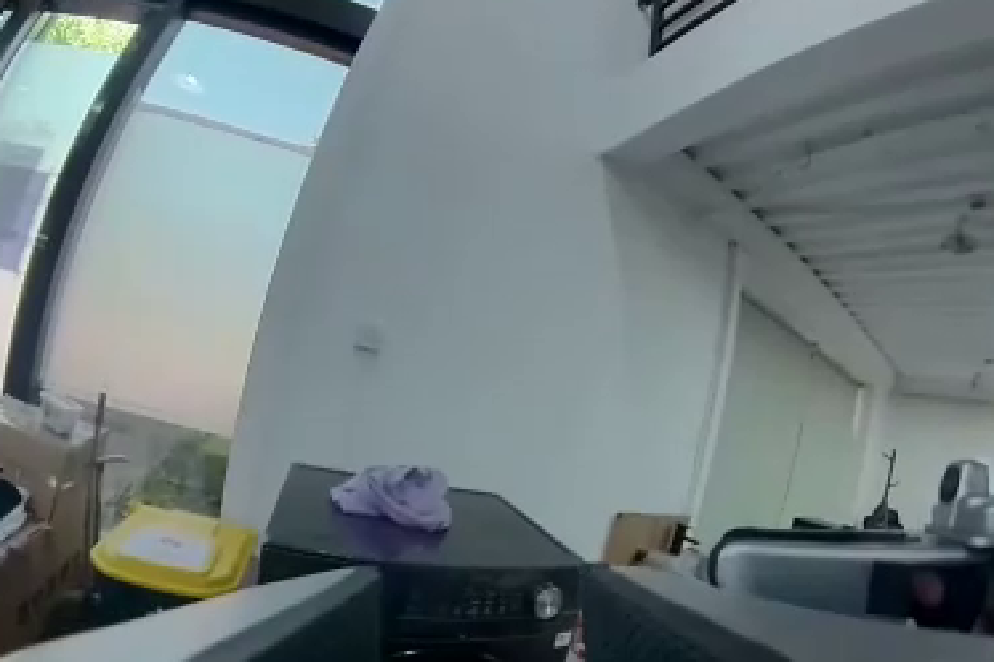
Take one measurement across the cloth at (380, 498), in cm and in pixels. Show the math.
Actual span ~ 22.3 cm
Edges: (333, 498), (445, 498)
Span in the image = 445 - 333 = 112 px
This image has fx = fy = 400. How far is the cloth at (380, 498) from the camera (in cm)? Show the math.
Depth = focal length * actual span / span in the image = 400 * 22.3 / 112 = 79.6 cm
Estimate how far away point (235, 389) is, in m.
1.401
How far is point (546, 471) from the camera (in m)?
1.658
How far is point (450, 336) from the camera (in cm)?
146.3
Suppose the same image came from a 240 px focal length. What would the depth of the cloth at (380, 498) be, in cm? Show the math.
Depth = focal length * actual span / span in the image = 240 * 22.3 / 112 = 47.8 cm
